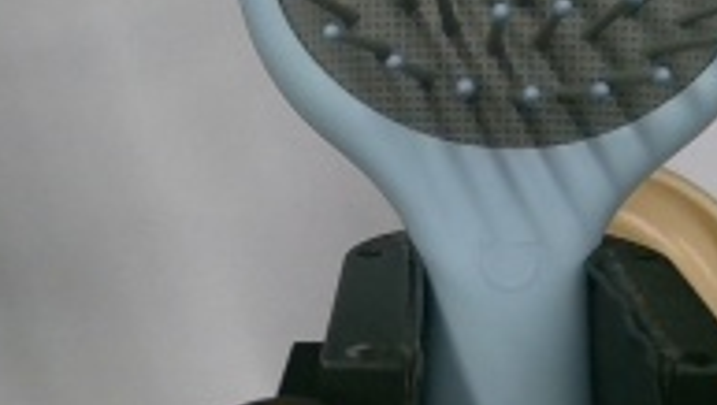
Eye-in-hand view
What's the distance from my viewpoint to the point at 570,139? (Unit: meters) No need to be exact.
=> 0.10
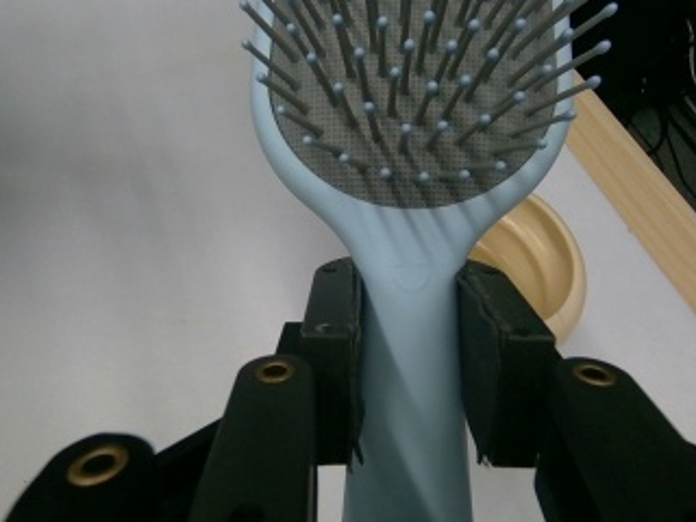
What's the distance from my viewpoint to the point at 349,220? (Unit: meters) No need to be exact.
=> 0.10
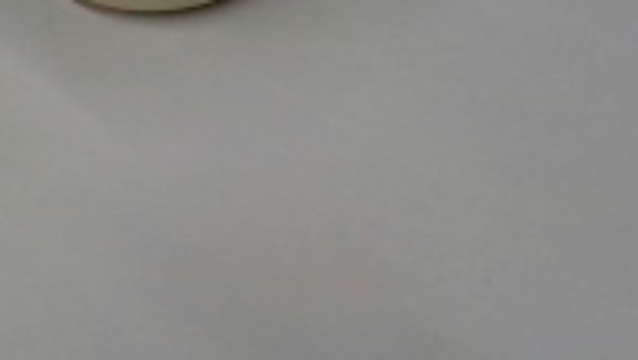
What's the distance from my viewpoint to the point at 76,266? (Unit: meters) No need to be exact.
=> 0.20
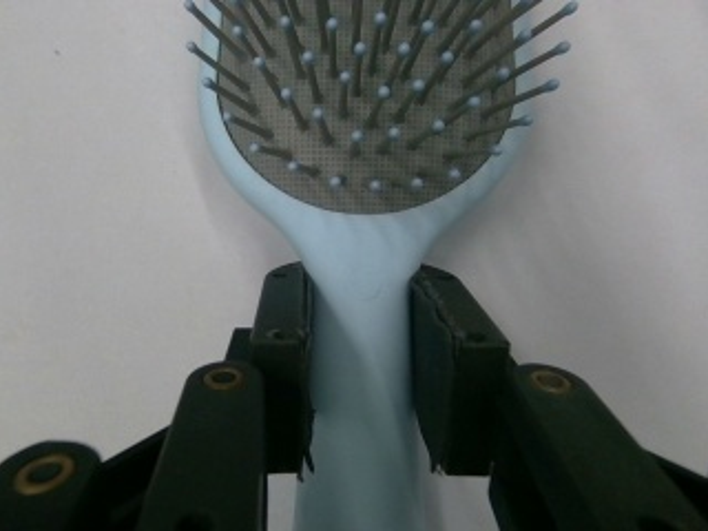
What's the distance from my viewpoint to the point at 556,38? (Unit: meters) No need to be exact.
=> 0.13
